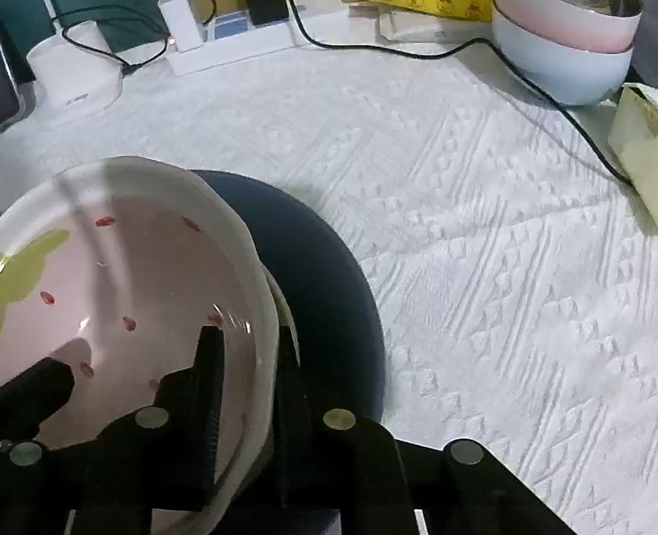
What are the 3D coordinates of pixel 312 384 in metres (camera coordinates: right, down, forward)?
(-0.003, 0.027, 0.093)

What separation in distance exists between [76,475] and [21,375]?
64 millimetres

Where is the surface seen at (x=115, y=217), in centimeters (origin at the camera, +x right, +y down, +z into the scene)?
(-7.1, -1.6, 12.6)

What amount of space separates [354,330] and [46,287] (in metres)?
0.11

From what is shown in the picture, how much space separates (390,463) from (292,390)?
28 mm

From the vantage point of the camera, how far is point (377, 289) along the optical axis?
21.7 centimetres

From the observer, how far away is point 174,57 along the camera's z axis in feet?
1.14

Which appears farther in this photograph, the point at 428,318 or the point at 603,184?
the point at 603,184

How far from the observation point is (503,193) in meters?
0.24

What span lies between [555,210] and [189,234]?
0.21 metres

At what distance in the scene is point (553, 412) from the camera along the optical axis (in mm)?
169

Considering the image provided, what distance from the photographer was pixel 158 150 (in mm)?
301

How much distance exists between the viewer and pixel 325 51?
1.158ft

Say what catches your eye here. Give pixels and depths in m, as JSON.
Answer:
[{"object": "pink bowl", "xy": [117, 301], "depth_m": 0.142}, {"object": "dark blue plate", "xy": [319, 274], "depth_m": 0.130}]

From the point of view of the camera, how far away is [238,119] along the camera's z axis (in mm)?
309

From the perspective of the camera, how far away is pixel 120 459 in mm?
64

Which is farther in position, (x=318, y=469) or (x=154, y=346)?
(x=154, y=346)

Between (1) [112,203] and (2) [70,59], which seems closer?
(1) [112,203]
